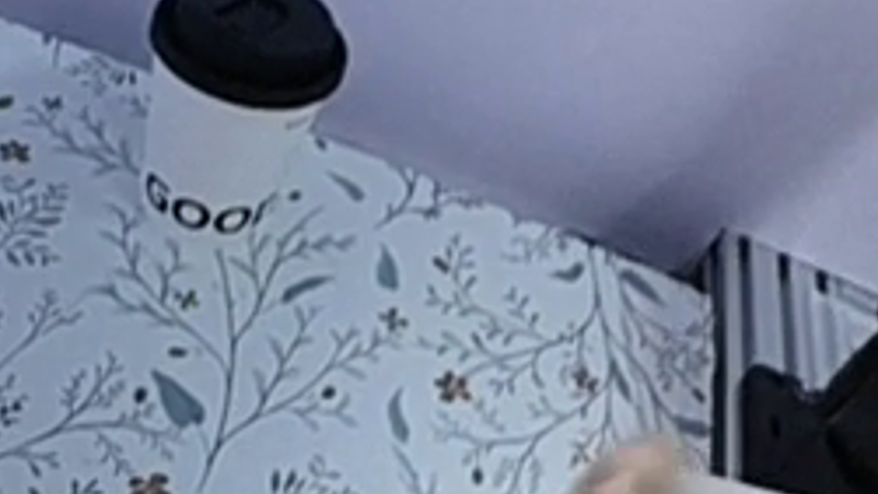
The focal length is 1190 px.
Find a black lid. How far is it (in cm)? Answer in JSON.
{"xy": [246, 33], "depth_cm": 50.2}
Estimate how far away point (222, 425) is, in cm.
51.6
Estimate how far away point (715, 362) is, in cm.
64.1
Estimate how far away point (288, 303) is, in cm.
57.4
